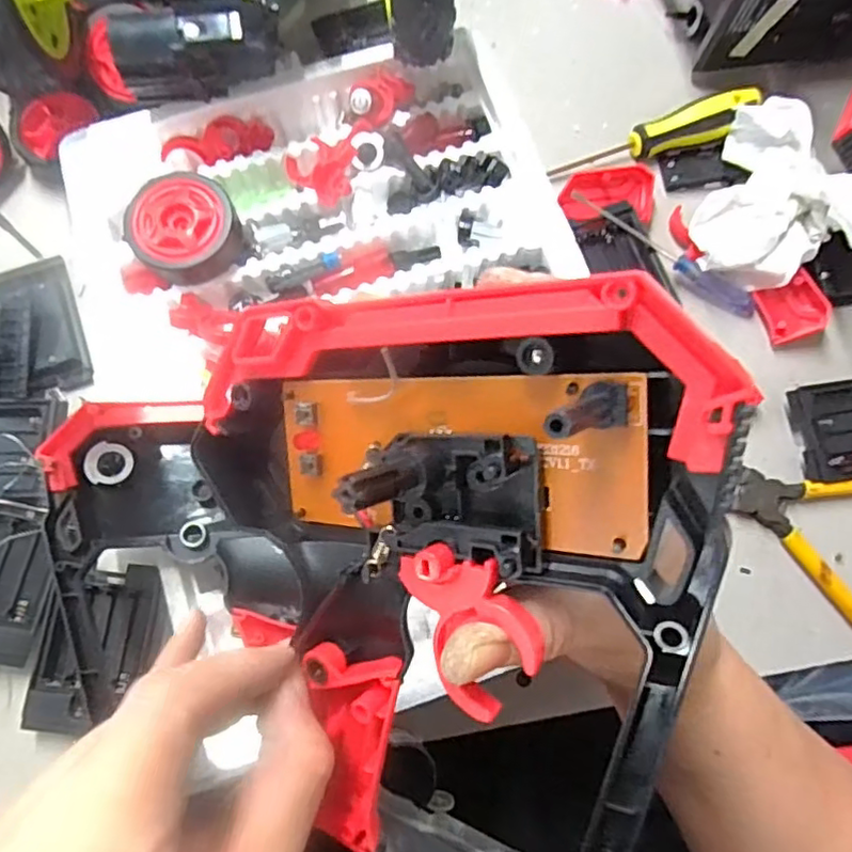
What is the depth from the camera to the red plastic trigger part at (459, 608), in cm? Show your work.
Edges: (423, 548), (493, 721)
True size parallel to the image plane ≈ 4.4 cm
Apparent size = sqrt((493 - 423)^2 + (721 - 548)^2) = 187 px
Focal length ≈ 650 px
Distance from the camera = focal length * true size / apparent size = 650 * 4.4 / 187 = 15.3 cm
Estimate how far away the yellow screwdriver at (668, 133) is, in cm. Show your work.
Edges: (553, 180), (764, 90)
True size parallel to the image plane ≈ 14.1 cm
Apparent size = sqrt((764 - 553)^2 + (180 - 90)^2) = 229 px
Distance from the camera = focal length * true size / apparent size = 650 * 14.1 / 229 = 40.0 cm
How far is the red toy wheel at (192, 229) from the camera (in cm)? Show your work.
Edges: (123, 229), (242, 229)
True size parallel to the image plane ≈ 6.5 cm
Apparent size = 242 - 123 = 119 px
Distance from the camera = focal length * true size / apparent size = 650 * 6.5 / 119 = 35.5 cm
